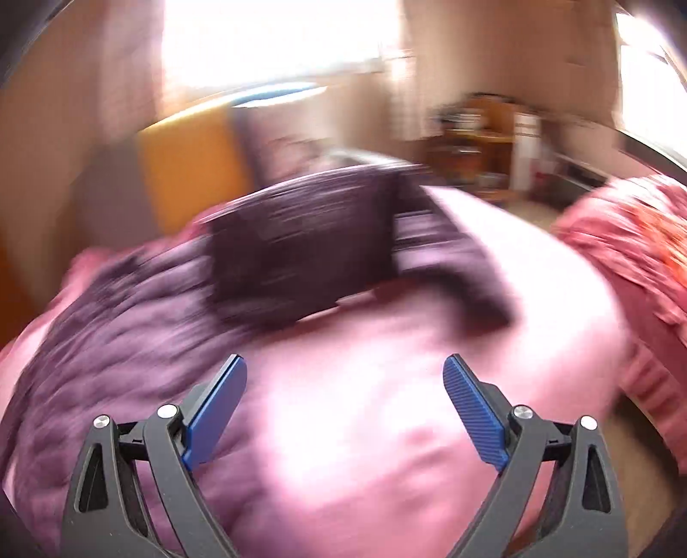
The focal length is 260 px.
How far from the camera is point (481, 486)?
0.119 m

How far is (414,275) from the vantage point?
0.284 m

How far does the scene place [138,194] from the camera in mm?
784

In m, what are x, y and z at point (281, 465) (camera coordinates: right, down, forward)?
(-0.039, 0.112, 0.139)

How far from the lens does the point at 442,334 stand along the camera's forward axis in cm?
22.0

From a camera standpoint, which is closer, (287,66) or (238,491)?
(238,491)

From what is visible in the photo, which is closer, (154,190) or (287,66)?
(154,190)

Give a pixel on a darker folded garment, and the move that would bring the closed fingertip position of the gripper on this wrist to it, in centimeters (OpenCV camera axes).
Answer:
(301, 258), offset (-4.2, -6.7, 13.1)

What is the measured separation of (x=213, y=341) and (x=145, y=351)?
82mm

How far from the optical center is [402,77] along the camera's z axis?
1.171m

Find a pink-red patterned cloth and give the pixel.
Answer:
[636, 258]

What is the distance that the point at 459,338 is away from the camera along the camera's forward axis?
0.695ft

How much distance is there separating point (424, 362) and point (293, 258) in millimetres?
156

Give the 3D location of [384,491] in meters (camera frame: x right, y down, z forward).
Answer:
(0.026, 0.125, 0.128)

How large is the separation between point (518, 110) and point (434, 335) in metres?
2.268

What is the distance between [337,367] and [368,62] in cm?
188.6

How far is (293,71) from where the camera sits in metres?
1.118

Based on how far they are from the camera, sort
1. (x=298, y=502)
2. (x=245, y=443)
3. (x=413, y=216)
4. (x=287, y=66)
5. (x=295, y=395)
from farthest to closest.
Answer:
(x=287, y=66)
(x=413, y=216)
(x=295, y=395)
(x=245, y=443)
(x=298, y=502)

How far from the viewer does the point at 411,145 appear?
1647 millimetres
